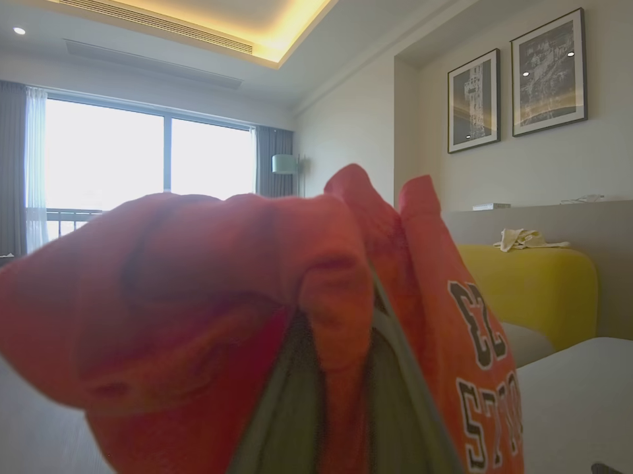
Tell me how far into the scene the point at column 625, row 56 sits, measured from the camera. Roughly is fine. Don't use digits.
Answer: One hundred twenty-seven centimetres.
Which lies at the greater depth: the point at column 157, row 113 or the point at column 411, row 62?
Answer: The point at column 157, row 113.
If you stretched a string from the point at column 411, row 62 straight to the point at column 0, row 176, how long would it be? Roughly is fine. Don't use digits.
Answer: Three hundred eighteen centimetres.
